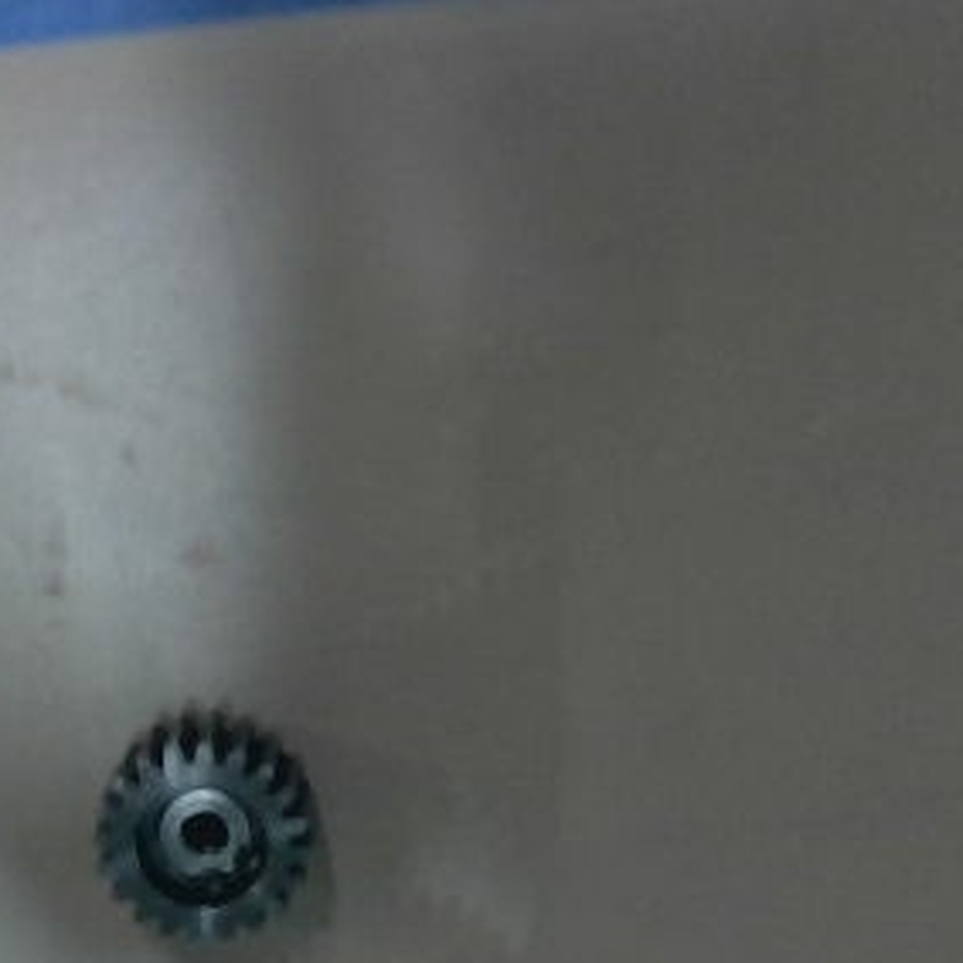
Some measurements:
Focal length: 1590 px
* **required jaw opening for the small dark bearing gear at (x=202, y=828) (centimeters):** 2
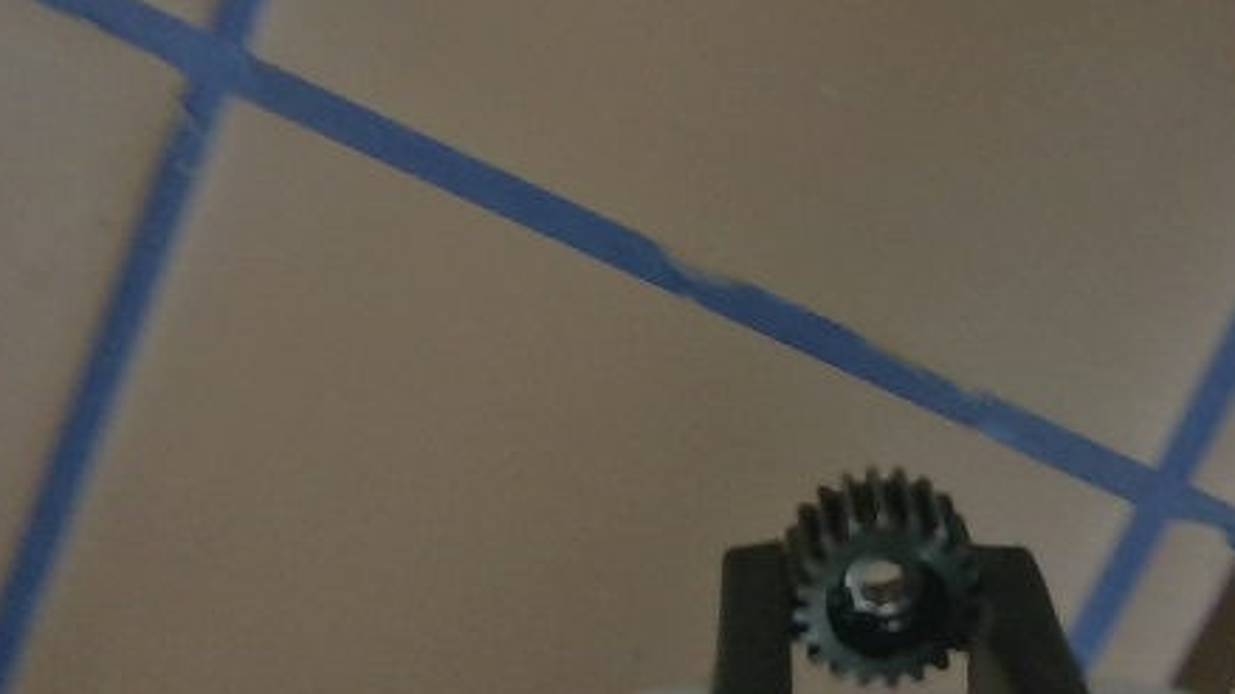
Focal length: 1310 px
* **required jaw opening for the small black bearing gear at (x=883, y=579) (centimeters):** 2
